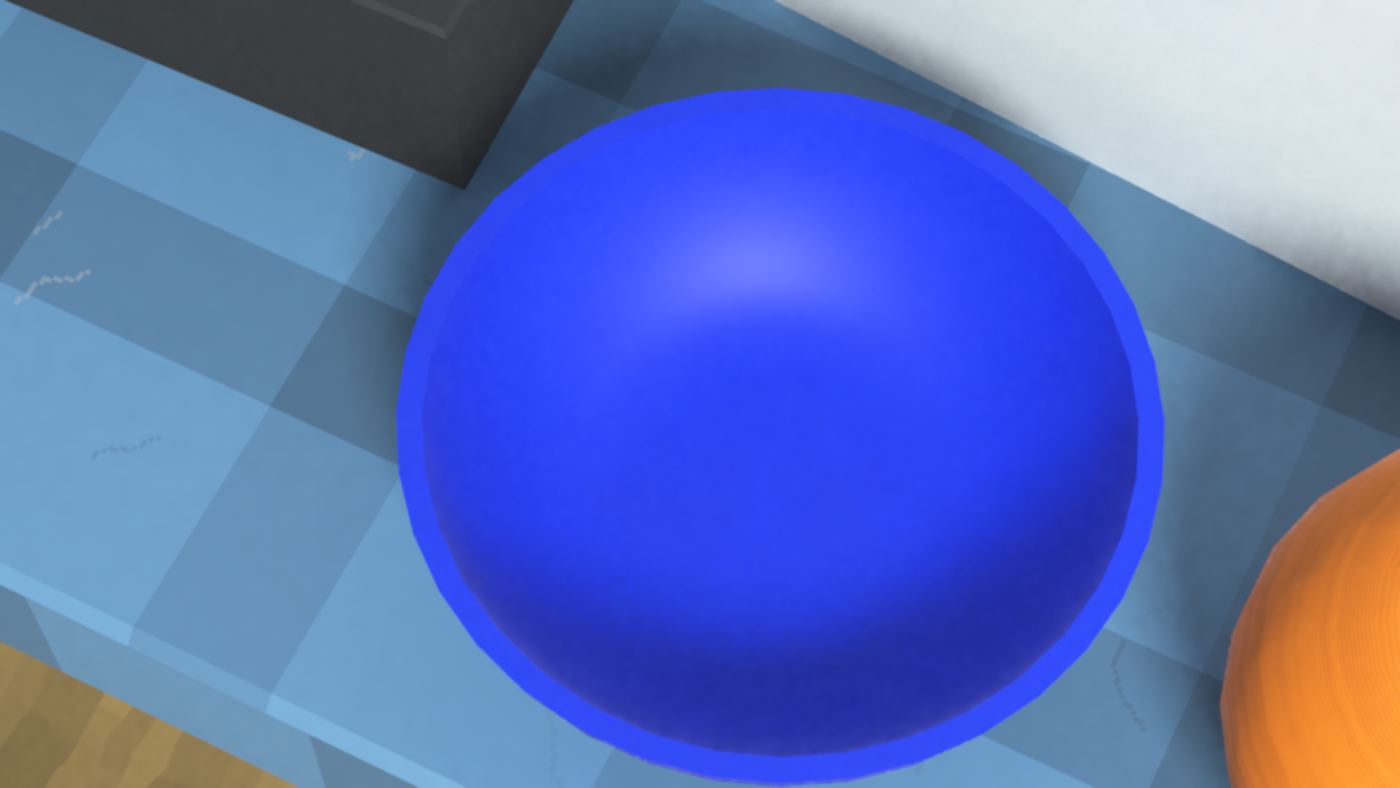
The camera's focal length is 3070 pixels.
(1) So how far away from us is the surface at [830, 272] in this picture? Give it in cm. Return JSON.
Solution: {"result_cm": 38.8}
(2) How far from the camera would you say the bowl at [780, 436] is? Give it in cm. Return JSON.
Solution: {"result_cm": 38.2}
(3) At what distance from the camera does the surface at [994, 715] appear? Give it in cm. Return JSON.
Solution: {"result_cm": 34.2}
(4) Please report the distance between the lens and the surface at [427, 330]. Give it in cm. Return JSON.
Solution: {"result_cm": 36.2}
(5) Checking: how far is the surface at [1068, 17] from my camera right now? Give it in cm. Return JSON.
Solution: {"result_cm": 38.0}
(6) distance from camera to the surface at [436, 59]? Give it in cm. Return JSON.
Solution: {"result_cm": 37.4}
